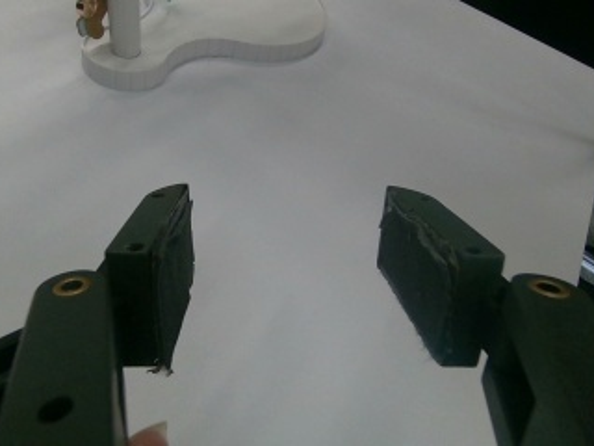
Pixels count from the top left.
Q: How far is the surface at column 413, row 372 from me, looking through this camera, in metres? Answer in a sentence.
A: From the lens, the surface at column 413, row 372 is about 0.208 metres away.
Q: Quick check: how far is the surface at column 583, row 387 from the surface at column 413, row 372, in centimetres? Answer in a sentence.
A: The distance of the surface at column 583, row 387 from the surface at column 413, row 372 is about 16.1 centimetres.
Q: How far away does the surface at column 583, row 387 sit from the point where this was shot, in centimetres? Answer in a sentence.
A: The surface at column 583, row 387 lies at roughly 5.7 centimetres from the camera.
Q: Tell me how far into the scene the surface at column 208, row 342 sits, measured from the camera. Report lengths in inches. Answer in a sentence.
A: The surface at column 208, row 342 is at a depth of 7.3 inches.
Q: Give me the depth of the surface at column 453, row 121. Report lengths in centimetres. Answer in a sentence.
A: From the viewpoint of this photo, the surface at column 453, row 121 is 36.3 centimetres away.
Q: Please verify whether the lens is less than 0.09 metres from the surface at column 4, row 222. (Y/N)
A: N
